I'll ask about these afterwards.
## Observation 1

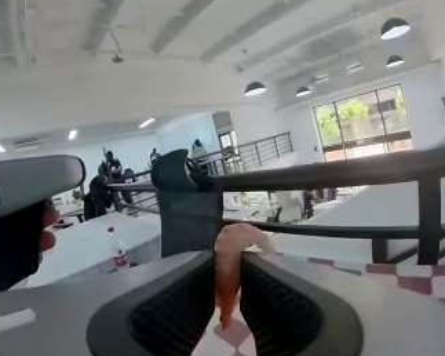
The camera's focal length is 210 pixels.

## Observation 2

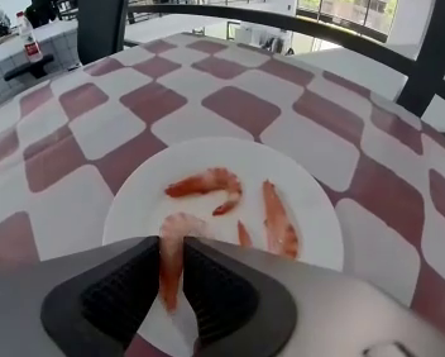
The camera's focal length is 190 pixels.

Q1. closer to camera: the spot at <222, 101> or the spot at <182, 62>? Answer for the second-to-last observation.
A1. The spot at <182, 62>.

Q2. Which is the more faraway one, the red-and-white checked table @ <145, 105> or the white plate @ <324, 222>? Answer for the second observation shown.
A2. The red-and-white checked table.

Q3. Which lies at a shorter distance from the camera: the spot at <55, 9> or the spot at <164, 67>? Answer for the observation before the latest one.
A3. The spot at <55, 9>.

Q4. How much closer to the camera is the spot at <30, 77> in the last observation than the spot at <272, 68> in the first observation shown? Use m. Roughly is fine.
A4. 5.0 m.

